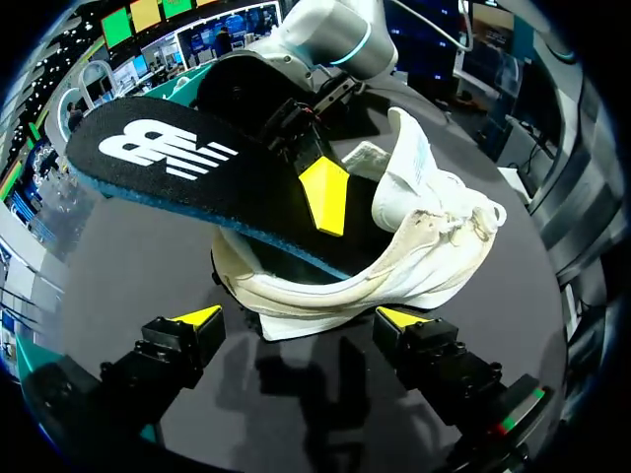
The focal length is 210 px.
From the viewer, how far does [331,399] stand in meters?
0.139

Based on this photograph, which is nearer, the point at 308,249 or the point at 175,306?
the point at 308,249

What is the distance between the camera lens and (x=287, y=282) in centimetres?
11.3

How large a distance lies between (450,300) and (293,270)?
0.174 meters

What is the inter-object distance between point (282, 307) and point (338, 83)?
0.522ft

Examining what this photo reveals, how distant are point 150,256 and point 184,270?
0.077 metres

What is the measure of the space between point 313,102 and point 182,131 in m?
0.105

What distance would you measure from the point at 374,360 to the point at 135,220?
40.9 cm

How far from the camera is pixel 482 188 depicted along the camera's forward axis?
0.824 feet

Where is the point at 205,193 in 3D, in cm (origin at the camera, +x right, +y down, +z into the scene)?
(-3.5, -1.4, 6.4)

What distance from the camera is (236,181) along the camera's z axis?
7.7 cm

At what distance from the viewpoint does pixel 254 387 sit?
149mm

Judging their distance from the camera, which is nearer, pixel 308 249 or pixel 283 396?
pixel 308 249

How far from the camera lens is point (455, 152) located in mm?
303

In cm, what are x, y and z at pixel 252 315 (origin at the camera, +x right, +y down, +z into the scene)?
(-5.3, 7.9, 18.8)

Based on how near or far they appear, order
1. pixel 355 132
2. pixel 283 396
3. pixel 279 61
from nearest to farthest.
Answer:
pixel 283 396 → pixel 279 61 → pixel 355 132

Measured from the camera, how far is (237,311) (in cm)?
19.0

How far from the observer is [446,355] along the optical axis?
0.056 meters

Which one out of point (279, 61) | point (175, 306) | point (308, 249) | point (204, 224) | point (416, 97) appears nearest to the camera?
point (308, 249)

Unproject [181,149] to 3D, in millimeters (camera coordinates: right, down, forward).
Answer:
(-46, -31, 62)

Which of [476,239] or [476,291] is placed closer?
[476,239]

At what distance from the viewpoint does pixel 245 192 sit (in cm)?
7.8

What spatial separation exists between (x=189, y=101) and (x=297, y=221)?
39.2 cm
